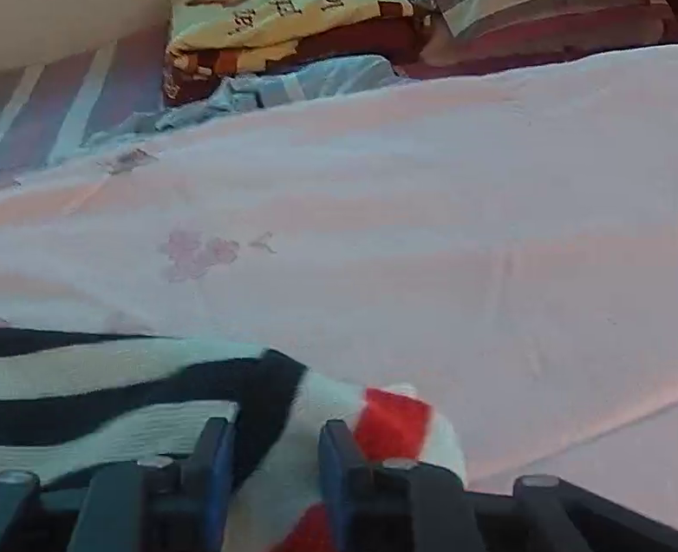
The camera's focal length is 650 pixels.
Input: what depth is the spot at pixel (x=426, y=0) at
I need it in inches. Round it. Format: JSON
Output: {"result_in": 46}
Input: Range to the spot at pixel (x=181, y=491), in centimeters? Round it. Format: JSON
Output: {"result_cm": 10}
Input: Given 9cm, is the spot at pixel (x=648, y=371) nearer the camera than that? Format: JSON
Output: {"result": false}
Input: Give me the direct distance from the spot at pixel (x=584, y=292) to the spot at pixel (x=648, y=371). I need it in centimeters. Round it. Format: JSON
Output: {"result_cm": 5}
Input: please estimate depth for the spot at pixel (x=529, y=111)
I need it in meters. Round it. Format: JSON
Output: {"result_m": 0.38}
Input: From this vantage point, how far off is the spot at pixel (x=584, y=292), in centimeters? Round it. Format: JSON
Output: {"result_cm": 26}
